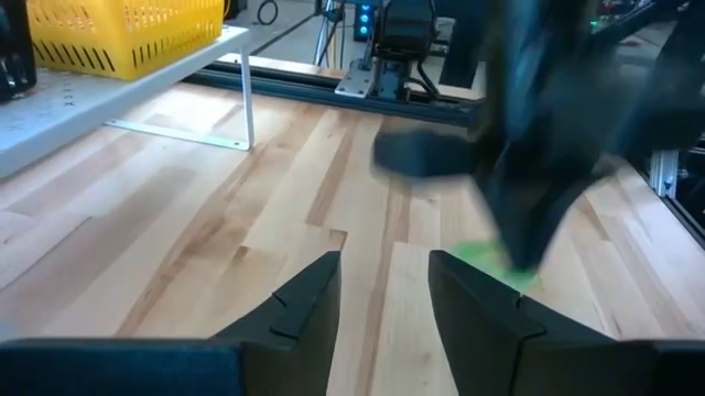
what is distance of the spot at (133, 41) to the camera roughly 22.0 cm
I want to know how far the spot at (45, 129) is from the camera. roughly 17.8 cm
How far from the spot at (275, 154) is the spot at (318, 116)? roughly 12.5 cm
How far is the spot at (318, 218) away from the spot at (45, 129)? roughly 21.6 cm
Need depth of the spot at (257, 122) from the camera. roughly 49.7 cm
